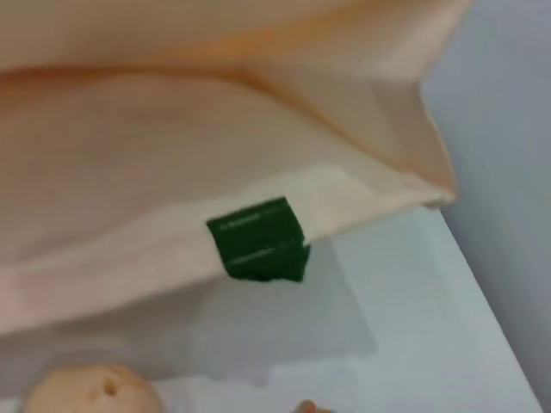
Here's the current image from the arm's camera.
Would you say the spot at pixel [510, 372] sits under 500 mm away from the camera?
Yes.

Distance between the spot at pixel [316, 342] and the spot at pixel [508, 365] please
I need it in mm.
Around 138 mm.

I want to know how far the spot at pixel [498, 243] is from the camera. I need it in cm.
The spot at pixel [498, 243] sits about 42.2 cm away.

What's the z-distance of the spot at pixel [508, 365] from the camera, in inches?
Roughly 14.2 in from the viewpoint.

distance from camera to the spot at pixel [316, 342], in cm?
Roughly 33.1 cm from the viewpoint.

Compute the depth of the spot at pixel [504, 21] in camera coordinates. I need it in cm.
Maybe 39.2 cm.

